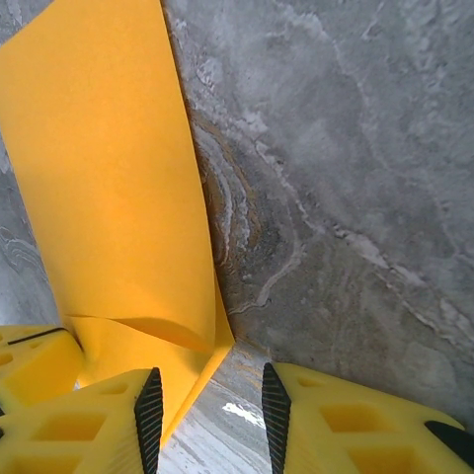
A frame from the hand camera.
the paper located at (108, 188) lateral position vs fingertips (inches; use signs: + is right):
-1.2
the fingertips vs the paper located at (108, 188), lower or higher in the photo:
lower
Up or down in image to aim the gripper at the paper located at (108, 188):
up
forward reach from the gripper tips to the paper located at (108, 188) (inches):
1.7
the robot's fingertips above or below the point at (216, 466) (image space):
above
